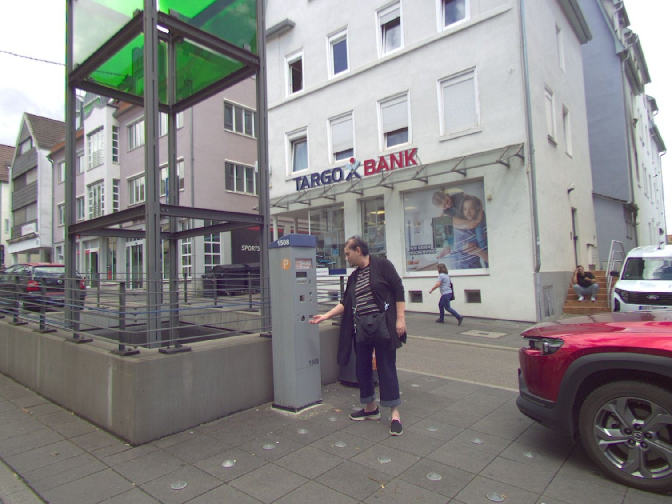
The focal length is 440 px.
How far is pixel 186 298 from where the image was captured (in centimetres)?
1997

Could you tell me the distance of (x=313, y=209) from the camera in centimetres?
1604

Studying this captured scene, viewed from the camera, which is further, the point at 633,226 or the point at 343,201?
the point at 633,226

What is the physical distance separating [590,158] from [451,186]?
926cm

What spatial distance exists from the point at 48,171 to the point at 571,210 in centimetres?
3587

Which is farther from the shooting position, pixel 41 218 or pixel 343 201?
pixel 41 218

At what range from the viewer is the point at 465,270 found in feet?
40.3

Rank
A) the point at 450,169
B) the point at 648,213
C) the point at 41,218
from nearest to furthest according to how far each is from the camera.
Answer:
the point at 450,169
the point at 648,213
the point at 41,218

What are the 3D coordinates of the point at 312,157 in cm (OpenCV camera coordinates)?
(-84, -324, 1564)

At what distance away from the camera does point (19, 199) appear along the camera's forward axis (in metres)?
36.2

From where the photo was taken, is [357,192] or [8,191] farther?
[8,191]

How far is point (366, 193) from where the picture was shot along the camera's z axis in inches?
558

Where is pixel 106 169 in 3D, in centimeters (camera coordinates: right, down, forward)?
(-1292, -454, 2427)

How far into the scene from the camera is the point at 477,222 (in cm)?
1214

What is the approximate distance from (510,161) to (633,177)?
1193 centimetres

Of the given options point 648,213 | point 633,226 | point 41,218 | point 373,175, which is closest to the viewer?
point 373,175

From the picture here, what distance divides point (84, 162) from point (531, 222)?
27612 millimetres

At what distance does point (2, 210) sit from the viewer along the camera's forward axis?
39.7 meters

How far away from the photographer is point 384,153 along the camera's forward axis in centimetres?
1375

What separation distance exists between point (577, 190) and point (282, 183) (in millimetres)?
10366

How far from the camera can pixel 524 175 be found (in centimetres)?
1122

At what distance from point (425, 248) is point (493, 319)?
8.68ft

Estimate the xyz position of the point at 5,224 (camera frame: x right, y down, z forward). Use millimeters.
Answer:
(-31048, -2527, 39812)
